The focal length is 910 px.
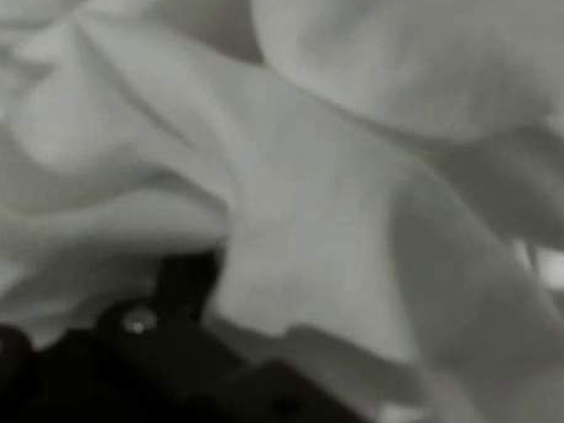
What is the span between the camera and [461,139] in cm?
14.1

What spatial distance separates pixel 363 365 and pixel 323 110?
0.124 ft

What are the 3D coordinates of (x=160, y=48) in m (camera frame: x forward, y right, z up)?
(0.135, -0.018, 0.024)

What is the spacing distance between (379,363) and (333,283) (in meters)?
0.014

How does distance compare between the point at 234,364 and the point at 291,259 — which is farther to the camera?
the point at 291,259

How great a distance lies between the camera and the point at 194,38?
0.139 meters

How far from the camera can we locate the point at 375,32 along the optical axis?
137 mm

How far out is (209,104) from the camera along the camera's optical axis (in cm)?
13.4

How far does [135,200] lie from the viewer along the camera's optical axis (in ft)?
0.450

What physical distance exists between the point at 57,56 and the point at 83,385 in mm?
53

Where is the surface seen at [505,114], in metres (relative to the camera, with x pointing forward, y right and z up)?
(0.141, 0.035, 0.015)

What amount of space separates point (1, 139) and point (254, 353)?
51mm

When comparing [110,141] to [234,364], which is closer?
[234,364]

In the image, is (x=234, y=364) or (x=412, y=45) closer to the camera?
(x=234, y=364)

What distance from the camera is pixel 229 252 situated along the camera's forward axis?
0.133 meters

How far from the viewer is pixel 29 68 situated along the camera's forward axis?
0.141 metres

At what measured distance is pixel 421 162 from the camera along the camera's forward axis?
5.43 inches

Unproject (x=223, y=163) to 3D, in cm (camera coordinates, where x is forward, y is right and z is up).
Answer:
(13.4, -0.9, 0.7)

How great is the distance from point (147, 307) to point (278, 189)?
2.6 cm

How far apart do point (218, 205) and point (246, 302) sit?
0.017m

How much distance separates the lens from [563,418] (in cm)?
13.8
